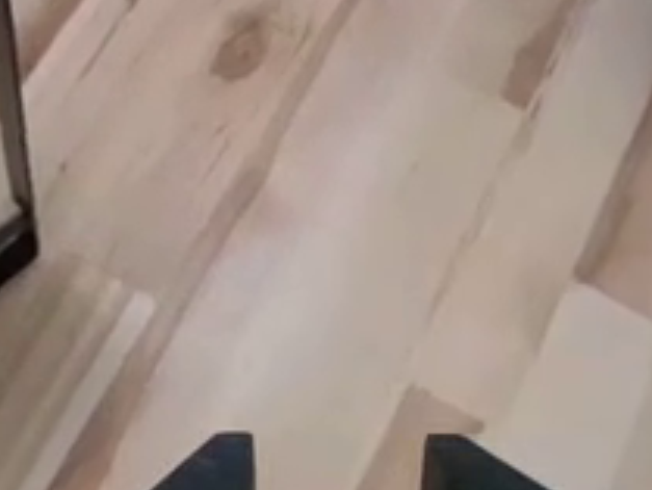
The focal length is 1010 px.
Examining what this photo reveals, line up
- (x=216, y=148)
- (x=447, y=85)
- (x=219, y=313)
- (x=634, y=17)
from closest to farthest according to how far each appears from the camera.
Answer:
(x=219, y=313), (x=216, y=148), (x=447, y=85), (x=634, y=17)

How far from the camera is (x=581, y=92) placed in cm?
43.2

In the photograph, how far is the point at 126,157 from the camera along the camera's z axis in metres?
0.382

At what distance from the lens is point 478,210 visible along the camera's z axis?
403 mm

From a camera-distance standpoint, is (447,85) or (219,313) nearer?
(219,313)

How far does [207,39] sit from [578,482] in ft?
0.728

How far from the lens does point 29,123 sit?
380 millimetres

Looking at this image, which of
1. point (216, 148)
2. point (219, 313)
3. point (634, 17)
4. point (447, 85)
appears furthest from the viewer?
point (634, 17)

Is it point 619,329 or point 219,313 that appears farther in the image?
point 619,329

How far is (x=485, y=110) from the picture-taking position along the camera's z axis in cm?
42.0

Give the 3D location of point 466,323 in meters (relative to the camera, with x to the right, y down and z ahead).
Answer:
(0.052, 0.030, 0.385)

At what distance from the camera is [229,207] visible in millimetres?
383

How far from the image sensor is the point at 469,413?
372 mm

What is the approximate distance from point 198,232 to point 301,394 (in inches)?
2.83

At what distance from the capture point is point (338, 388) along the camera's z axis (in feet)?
1.201

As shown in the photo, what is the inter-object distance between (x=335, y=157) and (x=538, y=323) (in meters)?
0.101

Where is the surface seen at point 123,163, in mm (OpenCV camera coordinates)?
(-77, -30, 381)

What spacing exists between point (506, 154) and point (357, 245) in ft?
0.248

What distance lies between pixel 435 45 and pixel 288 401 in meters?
0.163

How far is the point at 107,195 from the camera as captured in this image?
376mm

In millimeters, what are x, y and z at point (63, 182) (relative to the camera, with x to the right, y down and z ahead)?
(-98, -23, 374)

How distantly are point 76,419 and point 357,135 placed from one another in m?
0.155
